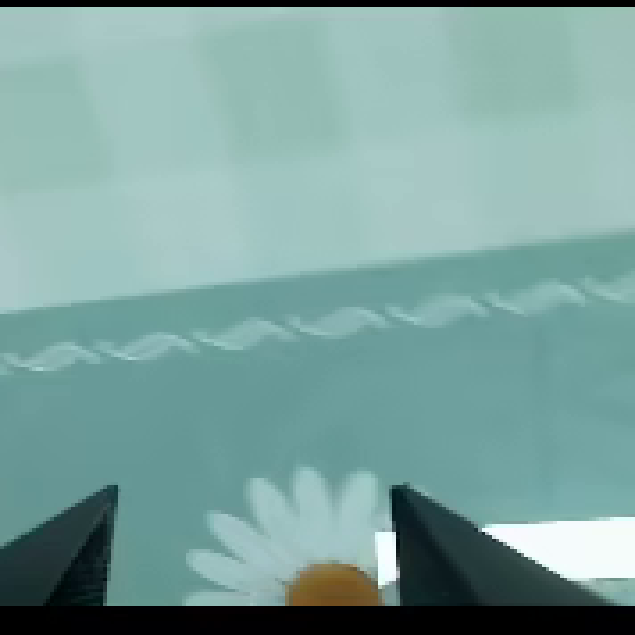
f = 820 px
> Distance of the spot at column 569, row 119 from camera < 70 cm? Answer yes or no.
yes
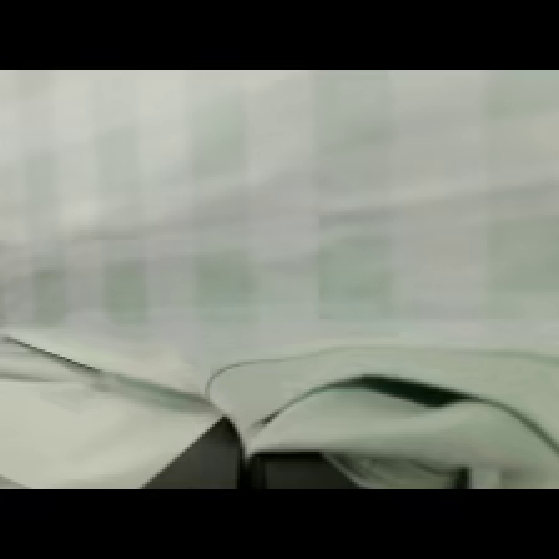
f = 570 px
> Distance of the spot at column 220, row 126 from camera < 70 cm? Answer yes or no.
yes
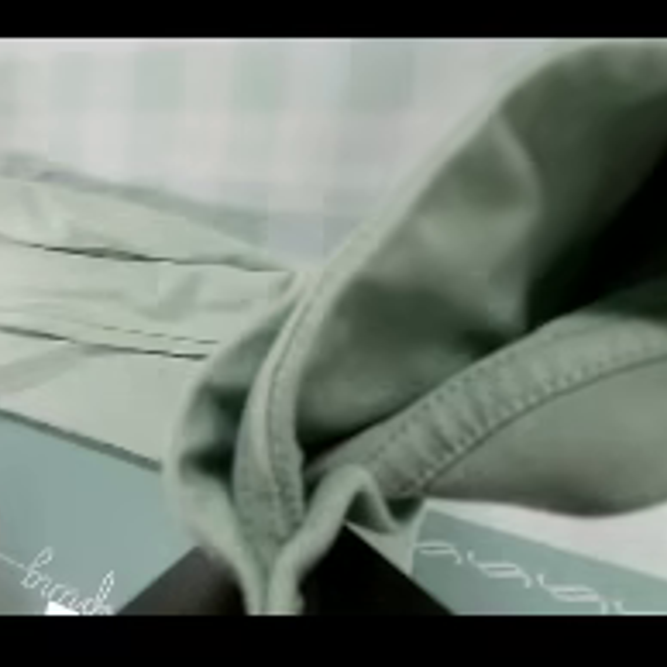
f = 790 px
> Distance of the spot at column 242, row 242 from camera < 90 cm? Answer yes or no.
yes
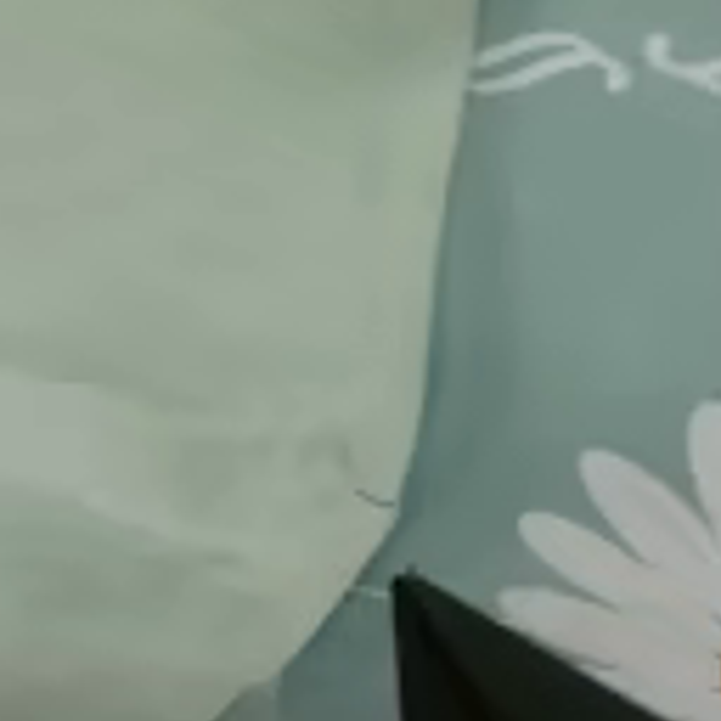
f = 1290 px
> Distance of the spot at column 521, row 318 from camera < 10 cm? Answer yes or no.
no
